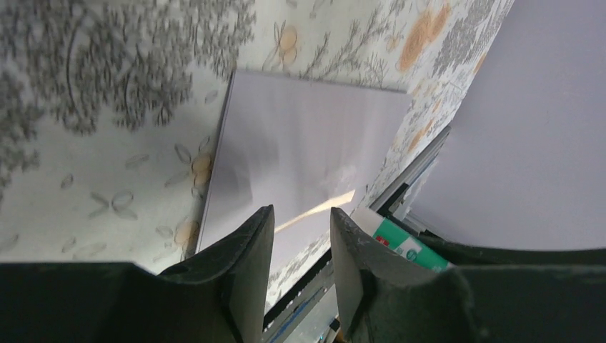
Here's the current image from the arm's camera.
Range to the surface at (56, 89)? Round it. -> Roughly 7 centimeters.
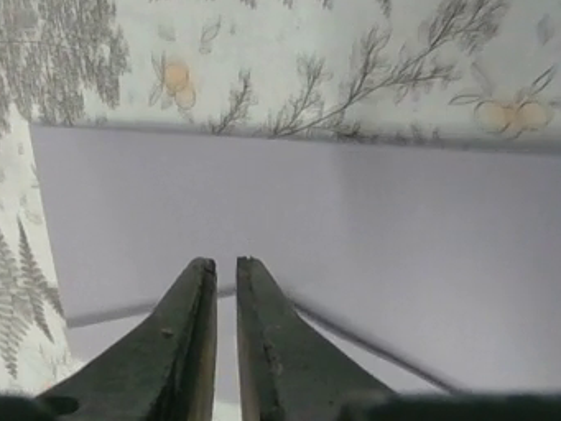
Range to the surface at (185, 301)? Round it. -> Roughly 12 centimeters.
